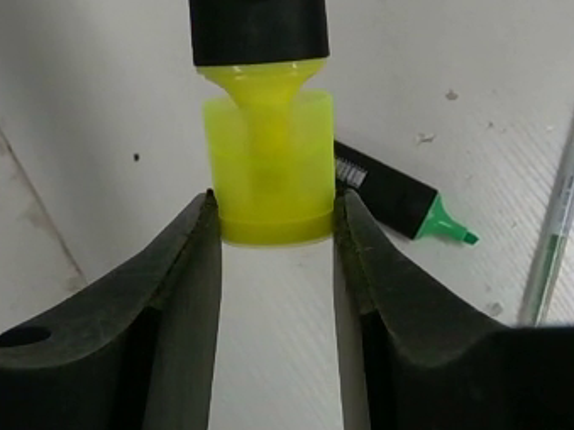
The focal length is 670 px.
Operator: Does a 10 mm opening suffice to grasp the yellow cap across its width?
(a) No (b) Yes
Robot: (a) No
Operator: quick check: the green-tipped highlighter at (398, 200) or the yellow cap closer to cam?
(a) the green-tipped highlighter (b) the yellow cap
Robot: (b) the yellow cap
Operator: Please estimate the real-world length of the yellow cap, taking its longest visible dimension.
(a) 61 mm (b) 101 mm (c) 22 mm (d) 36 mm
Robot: (d) 36 mm
